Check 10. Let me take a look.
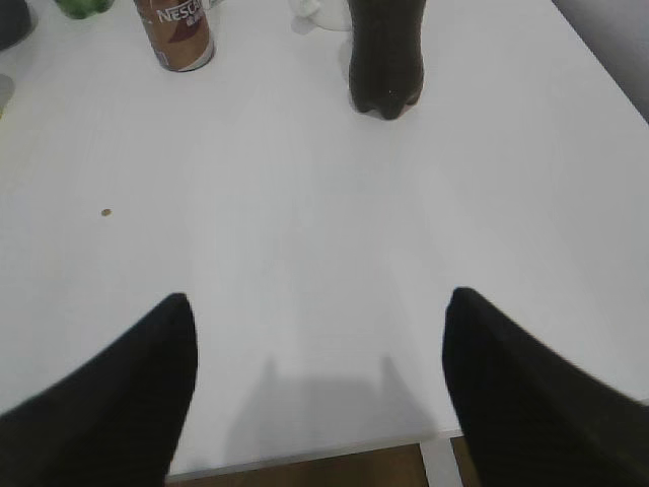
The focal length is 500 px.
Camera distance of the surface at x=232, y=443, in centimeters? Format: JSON {"value_cm": 24.4}
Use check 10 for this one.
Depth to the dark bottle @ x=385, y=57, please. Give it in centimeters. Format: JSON {"value_cm": 33.2}
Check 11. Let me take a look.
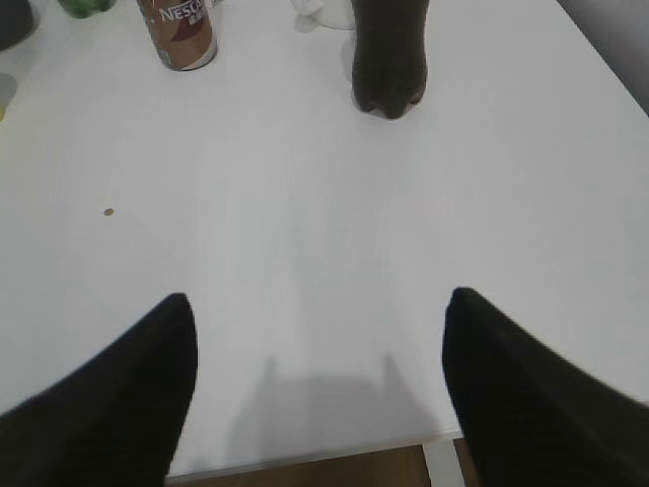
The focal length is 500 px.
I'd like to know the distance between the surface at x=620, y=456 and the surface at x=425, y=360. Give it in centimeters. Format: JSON {"value_cm": 20.8}
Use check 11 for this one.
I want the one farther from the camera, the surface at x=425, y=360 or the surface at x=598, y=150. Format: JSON {"value": "surface at x=598, y=150"}
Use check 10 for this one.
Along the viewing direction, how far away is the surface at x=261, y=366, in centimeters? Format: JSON {"value_cm": 26.6}
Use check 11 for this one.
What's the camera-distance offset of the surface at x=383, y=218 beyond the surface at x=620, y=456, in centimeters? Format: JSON {"value_cm": 26.3}
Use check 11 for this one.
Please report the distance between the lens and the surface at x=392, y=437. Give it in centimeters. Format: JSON {"value_cm": 24.2}
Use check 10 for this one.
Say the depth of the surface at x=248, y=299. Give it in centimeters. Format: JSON {"value_cm": 29.1}
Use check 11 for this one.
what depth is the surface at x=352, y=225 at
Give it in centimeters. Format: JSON {"value_cm": 32.0}
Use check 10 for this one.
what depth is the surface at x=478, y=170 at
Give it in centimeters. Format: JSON {"value_cm": 34.2}
